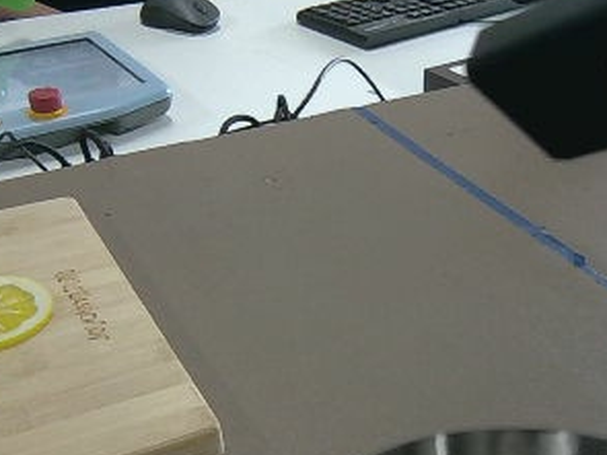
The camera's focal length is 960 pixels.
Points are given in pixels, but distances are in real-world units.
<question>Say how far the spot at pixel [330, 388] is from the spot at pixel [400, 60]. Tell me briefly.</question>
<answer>Estimated: 75.7 cm.</answer>
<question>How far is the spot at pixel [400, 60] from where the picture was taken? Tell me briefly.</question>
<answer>Roughly 114.1 cm from the viewpoint.</answer>
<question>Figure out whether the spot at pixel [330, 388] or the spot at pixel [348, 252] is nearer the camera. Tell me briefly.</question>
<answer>The spot at pixel [330, 388], by the look of it.</answer>
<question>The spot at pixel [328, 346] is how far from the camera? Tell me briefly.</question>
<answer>Its depth is about 46.9 cm.</answer>
